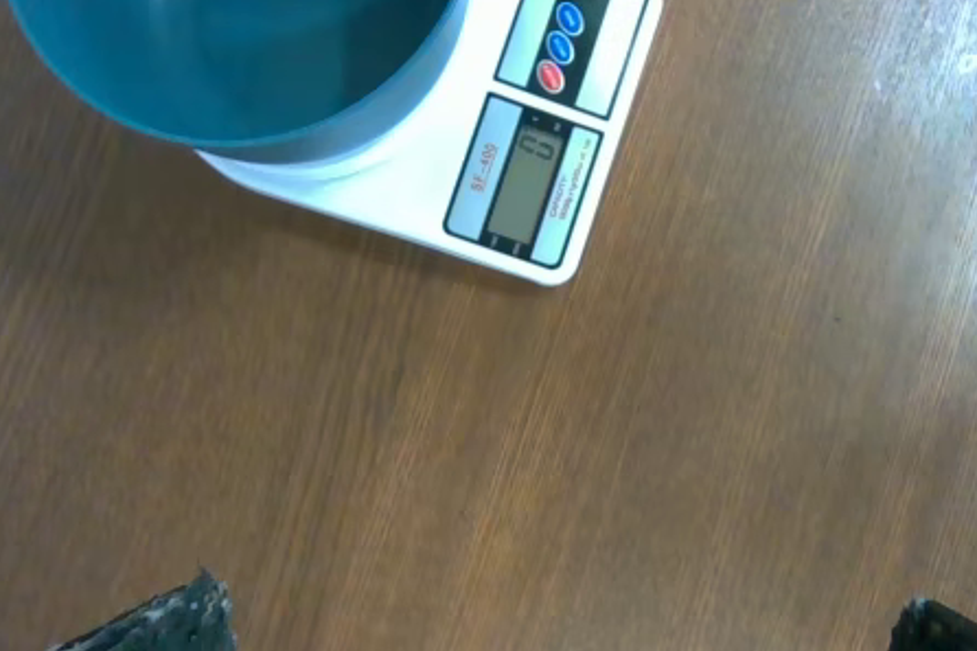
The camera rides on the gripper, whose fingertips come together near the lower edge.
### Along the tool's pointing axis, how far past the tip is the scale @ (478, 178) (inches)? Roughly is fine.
about 10 inches

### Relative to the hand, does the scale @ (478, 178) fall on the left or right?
left

